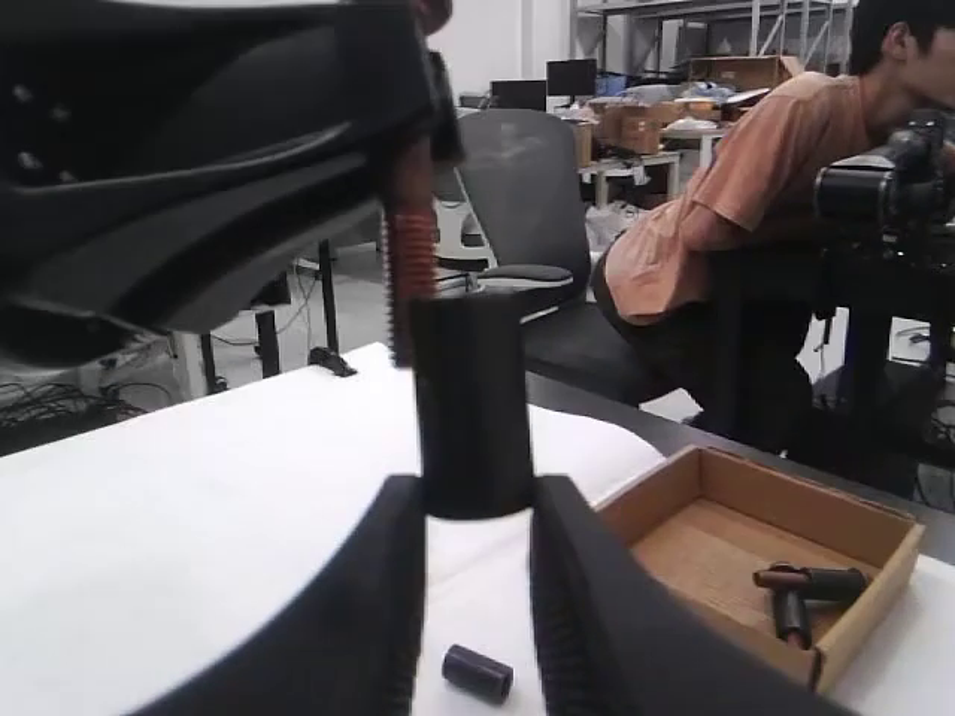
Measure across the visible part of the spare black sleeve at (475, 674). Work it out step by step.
True span ≈ 3.7 cm
Endpoints: (443, 661), (509, 689)
Apparent span = √((509 − 443)² + (689 − 661)²) = 72 px
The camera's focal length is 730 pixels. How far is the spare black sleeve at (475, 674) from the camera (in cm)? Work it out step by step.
Distance from the camera = focal length × true span / apparent span = 730 × 3.7 / 72 = 37.5 cm
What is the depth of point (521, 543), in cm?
50.0
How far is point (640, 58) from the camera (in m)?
6.071
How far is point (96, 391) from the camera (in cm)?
257.4
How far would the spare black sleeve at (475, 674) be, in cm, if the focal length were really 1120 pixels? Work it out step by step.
Distance from the camera = focal length × true span / apparent span = 1120 × 3.7 / 72 = 57.6 cm
